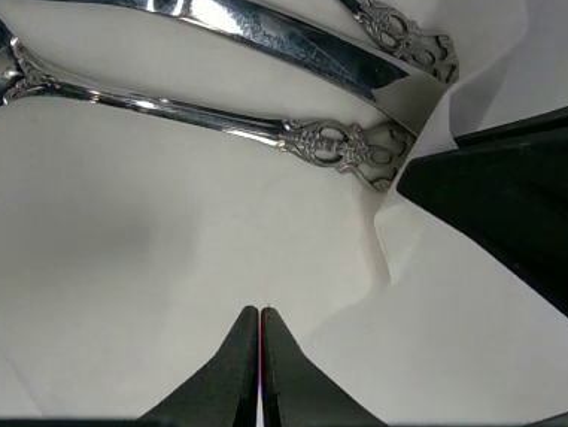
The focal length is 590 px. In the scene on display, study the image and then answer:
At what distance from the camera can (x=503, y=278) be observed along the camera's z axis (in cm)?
27.8

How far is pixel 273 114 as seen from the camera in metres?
0.18

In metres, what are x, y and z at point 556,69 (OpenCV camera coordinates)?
(0.110, -0.058, 0.242)

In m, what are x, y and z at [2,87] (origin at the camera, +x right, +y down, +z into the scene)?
(-0.064, -0.028, 0.132)

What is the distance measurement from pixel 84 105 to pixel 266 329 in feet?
0.23

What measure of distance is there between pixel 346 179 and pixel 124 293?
83mm

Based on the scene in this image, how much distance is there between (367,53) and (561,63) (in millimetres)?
105

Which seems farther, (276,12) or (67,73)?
(276,12)

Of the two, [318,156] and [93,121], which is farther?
[318,156]

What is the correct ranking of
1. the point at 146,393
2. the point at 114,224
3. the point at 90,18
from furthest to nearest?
the point at 146,393 > the point at 114,224 > the point at 90,18

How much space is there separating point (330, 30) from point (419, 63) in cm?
3.9

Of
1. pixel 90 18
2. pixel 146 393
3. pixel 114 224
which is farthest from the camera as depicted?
pixel 146 393

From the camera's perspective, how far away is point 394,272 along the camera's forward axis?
23.3cm

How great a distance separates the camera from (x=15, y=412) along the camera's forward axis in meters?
0.16

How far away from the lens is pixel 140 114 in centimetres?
15.4

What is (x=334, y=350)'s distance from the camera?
0.759 feet

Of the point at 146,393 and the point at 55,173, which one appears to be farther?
the point at 146,393

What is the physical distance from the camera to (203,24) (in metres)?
0.15

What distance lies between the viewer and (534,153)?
0.16 metres

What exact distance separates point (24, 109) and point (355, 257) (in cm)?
12.5

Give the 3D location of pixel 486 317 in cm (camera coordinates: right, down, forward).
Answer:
(9.9, 5.1, 28.4)

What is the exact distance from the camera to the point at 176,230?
0.17 meters

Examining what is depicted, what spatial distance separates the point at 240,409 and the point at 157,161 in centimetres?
9.2
